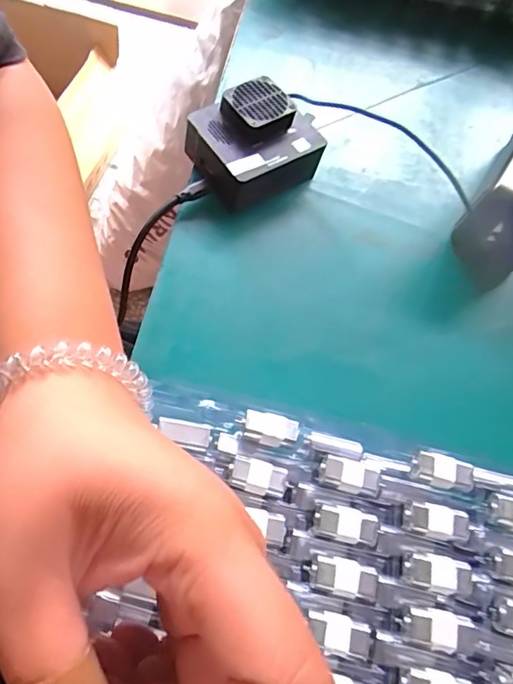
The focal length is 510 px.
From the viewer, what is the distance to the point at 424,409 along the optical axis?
337mm

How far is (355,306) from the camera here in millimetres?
346

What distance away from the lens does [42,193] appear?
20.3 cm

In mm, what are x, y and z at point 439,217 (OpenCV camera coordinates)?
(125, -91, 398)

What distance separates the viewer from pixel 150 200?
35.71 inches

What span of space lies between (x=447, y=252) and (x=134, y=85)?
150.3cm

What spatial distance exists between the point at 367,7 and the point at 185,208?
30.0 centimetres

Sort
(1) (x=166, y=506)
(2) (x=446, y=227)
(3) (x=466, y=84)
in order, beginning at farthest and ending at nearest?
1. (3) (x=466, y=84)
2. (2) (x=446, y=227)
3. (1) (x=166, y=506)

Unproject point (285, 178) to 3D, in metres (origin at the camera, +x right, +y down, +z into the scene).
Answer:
(0.015, -0.117, 0.367)

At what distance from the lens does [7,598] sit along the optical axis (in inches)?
4.40

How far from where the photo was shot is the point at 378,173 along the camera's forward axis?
410 millimetres

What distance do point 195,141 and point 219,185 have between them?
3.7cm

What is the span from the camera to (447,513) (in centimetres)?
27.5

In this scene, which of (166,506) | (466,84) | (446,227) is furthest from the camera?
(466,84)

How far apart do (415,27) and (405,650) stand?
1.652ft

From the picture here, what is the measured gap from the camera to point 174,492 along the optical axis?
0.403 ft

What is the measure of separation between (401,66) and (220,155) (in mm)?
226

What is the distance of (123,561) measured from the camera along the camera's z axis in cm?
12.1

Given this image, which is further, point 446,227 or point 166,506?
point 446,227

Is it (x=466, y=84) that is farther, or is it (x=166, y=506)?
(x=466, y=84)

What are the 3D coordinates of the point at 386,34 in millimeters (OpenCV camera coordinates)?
(110, -282, 488)

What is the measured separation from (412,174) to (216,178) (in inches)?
6.01
